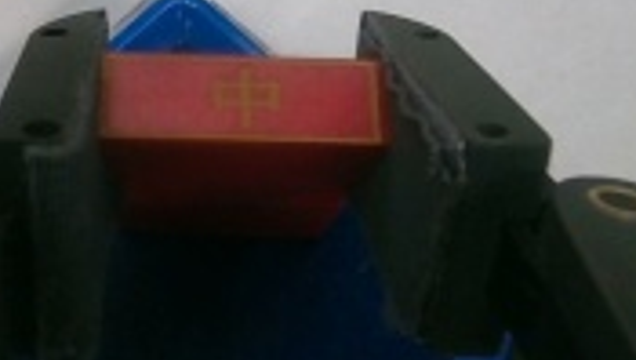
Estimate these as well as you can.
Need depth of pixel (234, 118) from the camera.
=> 3.8in
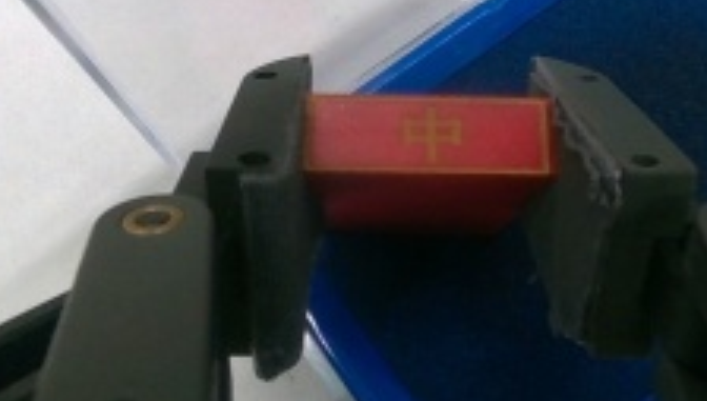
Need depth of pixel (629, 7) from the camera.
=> 5.2in
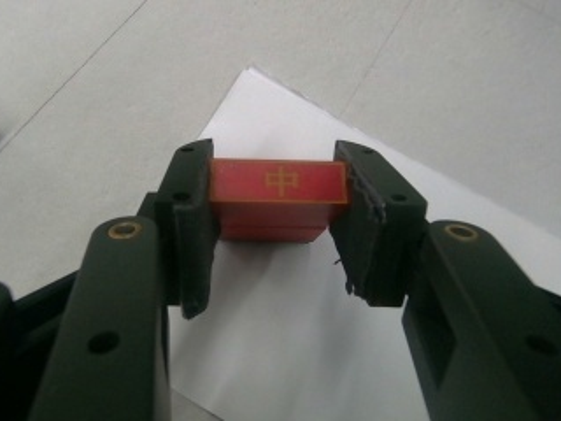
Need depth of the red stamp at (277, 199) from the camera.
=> 3.9in
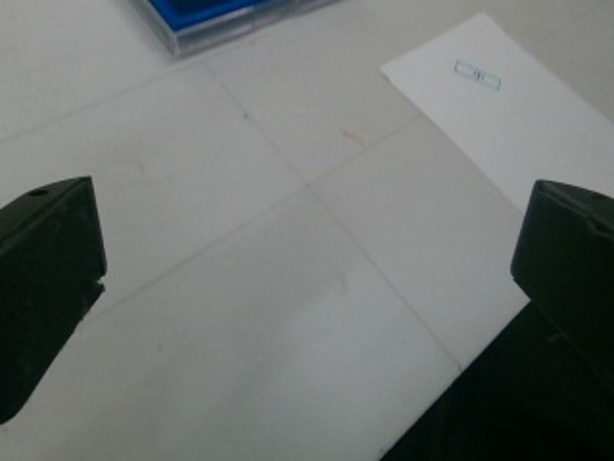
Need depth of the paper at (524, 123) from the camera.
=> 10.1in
